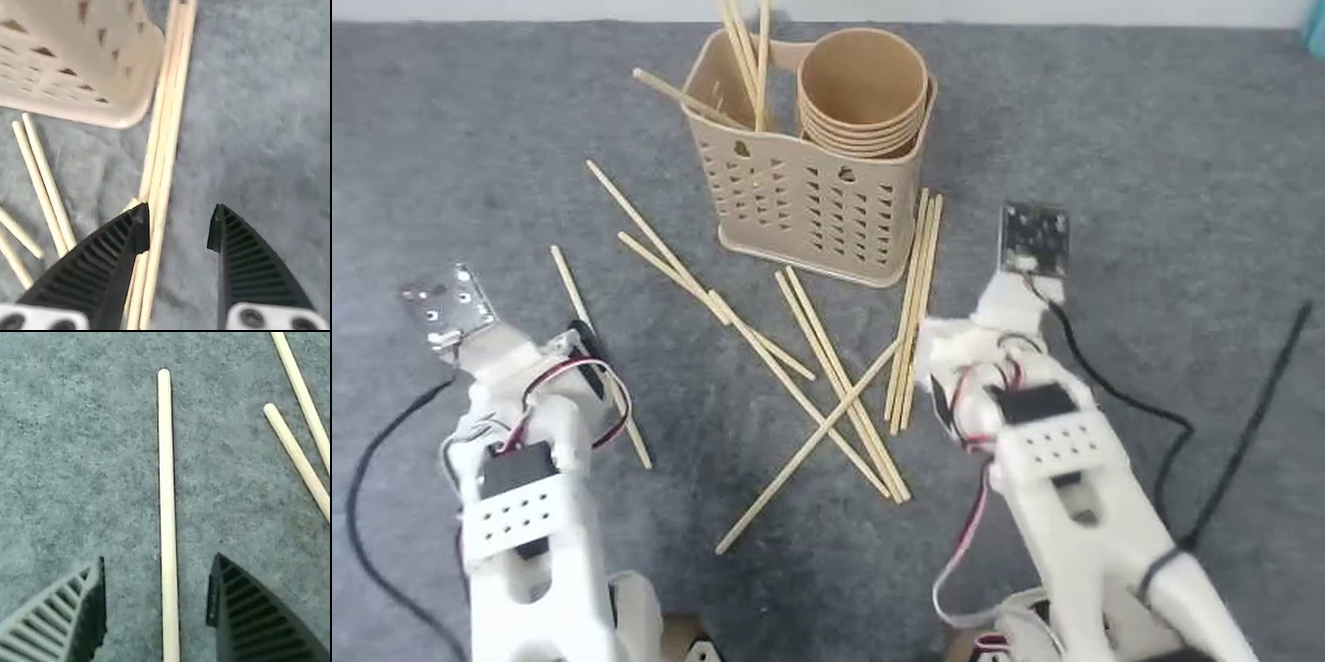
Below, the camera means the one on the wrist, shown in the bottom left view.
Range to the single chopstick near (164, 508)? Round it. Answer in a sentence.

The image puts the single chopstick near (164, 508) at a depth of 8 inches.

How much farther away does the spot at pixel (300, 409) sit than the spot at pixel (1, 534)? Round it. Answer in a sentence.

How much farther the spot at pixel (300, 409) is than the spot at pixel (1, 534) from the camera: 2 inches.

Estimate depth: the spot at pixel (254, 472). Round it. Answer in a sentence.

In camera coordinates, the spot at pixel (254, 472) has a depth of 8 inches.

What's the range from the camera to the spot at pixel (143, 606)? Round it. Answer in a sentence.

Relative to the camera, the spot at pixel (143, 606) sits at a depth of 7 inches.

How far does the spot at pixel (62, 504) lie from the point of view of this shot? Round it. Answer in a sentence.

The image puts the spot at pixel (62, 504) at a depth of 8 inches.

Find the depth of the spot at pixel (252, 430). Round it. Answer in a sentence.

Along the camera's viewing axis, the spot at pixel (252, 430) is 9 inches out.

